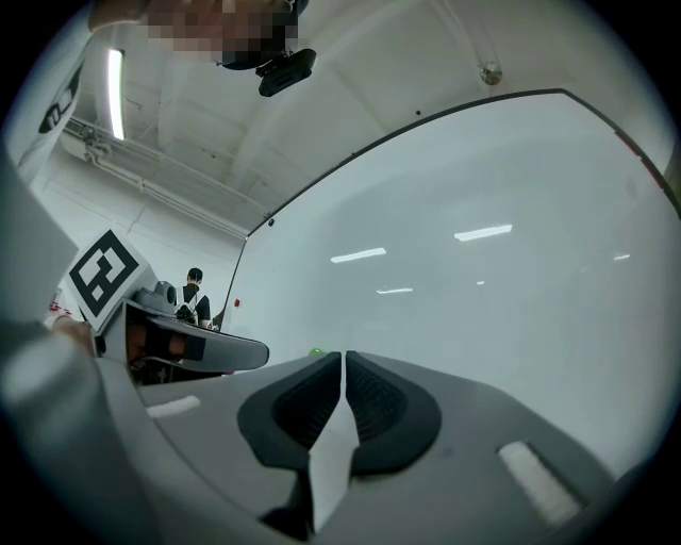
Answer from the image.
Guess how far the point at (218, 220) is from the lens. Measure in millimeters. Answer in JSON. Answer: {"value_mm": 2319}
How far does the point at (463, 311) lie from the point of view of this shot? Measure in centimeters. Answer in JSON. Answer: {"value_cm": 12.3}
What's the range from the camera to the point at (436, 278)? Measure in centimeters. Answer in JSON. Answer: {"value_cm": 14.9}
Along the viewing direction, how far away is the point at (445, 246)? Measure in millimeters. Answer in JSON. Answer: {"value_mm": 154}
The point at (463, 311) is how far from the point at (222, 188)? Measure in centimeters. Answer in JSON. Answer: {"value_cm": 331.4}
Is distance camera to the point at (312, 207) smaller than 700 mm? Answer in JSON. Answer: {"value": true}
